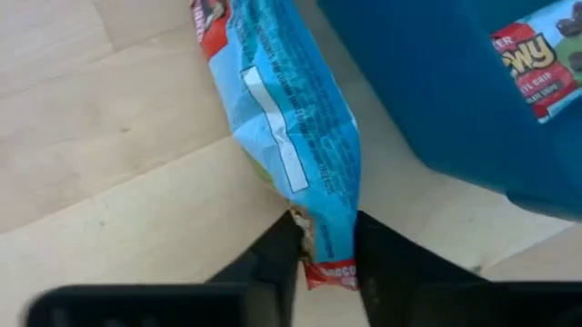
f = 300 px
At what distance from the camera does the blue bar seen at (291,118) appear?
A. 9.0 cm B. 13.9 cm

A

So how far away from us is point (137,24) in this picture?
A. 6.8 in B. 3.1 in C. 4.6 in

C

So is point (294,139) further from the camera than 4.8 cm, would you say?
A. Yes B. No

A

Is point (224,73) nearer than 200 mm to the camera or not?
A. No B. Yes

B

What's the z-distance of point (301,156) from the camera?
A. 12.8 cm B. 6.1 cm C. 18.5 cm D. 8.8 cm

D

